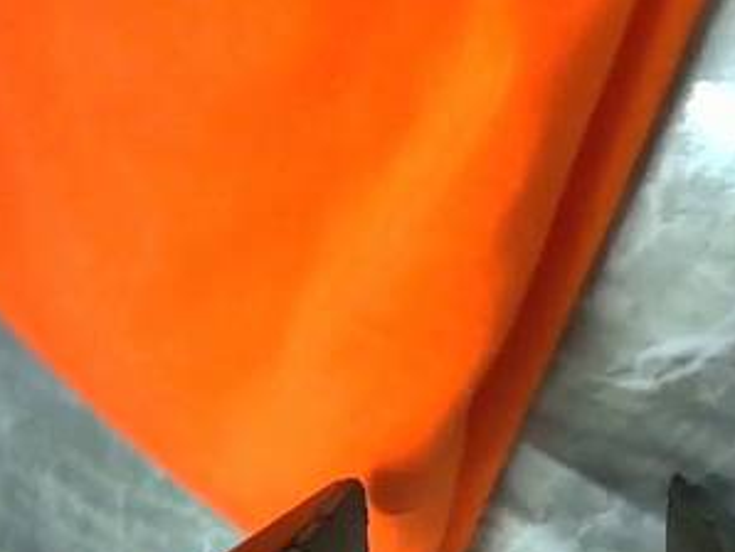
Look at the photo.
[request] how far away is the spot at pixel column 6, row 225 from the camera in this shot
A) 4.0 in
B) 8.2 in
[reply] B
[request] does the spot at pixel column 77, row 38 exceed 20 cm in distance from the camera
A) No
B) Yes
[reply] A
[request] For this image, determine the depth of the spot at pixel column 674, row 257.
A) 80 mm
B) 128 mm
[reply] B
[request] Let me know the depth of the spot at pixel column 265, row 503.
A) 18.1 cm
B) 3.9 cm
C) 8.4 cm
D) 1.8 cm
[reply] A
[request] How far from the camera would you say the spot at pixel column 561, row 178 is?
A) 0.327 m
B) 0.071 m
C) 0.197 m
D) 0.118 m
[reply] D
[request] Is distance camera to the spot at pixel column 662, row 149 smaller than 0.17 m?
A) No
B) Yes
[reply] B
